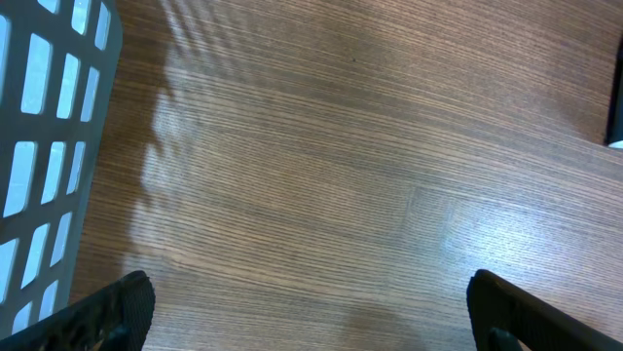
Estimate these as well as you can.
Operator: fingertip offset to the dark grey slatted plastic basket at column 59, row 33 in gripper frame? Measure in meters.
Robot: left by 0.107, then up by 0.068, then forward by 0.074
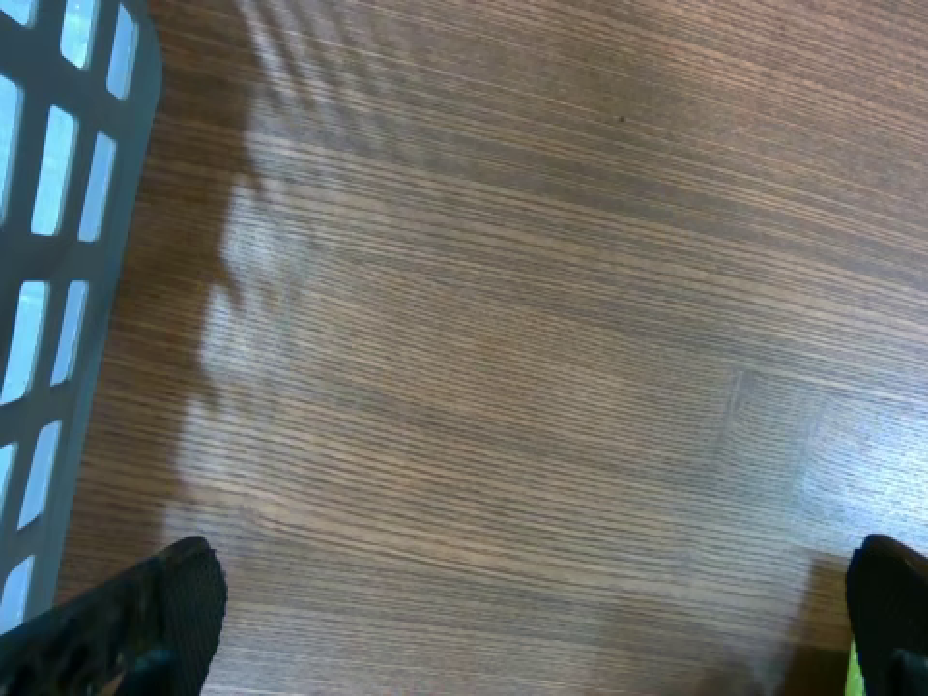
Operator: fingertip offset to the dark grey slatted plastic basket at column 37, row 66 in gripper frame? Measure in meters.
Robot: left by 0.109, then up by 0.068, then forward by 0.077
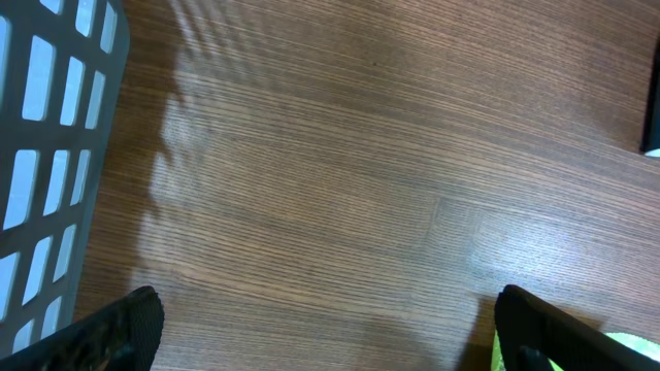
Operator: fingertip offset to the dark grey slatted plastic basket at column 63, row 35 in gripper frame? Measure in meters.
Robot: left by 0.105, then up by 0.068, then forward by 0.073
